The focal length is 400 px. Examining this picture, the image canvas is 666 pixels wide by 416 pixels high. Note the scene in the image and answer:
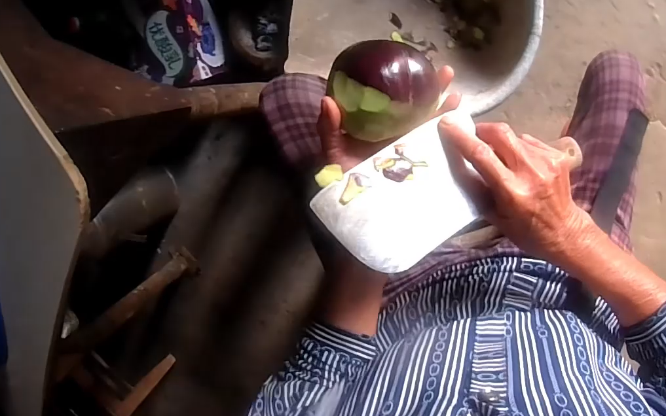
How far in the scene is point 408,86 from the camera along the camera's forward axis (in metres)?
0.293

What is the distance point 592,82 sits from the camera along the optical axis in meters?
0.424

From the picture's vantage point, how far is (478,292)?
14.65 inches

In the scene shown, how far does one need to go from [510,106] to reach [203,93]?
0.607 m

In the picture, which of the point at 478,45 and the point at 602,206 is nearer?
the point at 602,206

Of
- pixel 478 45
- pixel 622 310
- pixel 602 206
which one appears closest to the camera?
pixel 622 310

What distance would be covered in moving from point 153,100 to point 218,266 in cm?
71.3

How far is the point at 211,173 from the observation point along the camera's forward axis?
3.170 feet

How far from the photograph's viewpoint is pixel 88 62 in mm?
365

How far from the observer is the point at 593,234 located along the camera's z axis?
283mm

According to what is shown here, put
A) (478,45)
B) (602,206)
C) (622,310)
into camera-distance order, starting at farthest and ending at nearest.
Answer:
(478,45), (602,206), (622,310)

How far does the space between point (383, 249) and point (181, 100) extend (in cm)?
31.9

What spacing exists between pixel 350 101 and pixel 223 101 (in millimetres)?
304

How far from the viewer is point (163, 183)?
0.967 m

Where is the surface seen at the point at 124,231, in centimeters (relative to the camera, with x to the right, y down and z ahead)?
(-45.1, 5.7, 78.3)

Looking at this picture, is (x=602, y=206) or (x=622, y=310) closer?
(x=622, y=310)

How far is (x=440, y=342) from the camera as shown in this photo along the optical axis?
0.307 m

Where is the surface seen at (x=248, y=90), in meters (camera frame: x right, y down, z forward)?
(-0.137, -0.185, 0.611)

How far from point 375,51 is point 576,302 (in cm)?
30.8

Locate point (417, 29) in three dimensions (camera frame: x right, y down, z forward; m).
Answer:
(0.163, -0.349, 0.719)

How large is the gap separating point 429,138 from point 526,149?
76 mm

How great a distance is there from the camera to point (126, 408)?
95.2cm
